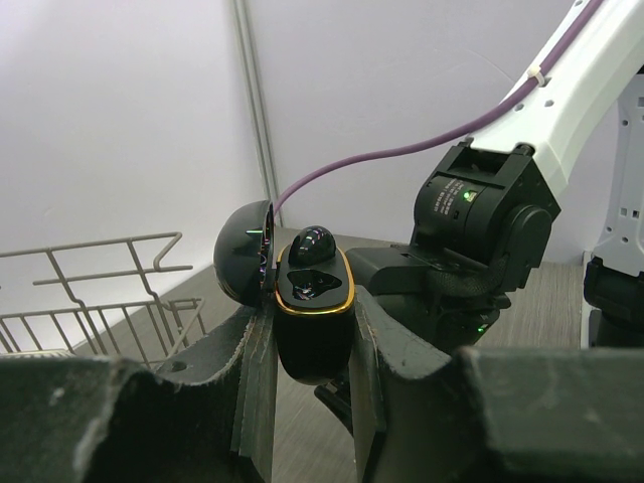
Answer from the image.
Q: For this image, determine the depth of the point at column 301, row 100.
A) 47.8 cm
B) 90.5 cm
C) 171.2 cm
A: B) 90.5 cm
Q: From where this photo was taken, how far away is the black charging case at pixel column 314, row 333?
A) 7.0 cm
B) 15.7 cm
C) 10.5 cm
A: C) 10.5 cm
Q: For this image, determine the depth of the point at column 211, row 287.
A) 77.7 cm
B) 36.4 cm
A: A) 77.7 cm
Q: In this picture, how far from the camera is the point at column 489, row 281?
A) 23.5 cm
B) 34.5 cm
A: A) 23.5 cm
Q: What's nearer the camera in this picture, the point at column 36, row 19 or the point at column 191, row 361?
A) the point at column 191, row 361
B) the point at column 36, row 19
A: A) the point at column 191, row 361
